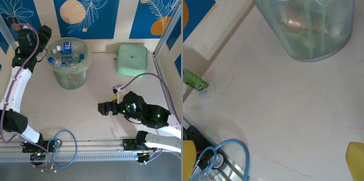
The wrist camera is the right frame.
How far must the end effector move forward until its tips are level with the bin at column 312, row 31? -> about 318 millimeters
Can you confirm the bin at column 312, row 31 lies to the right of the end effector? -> yes
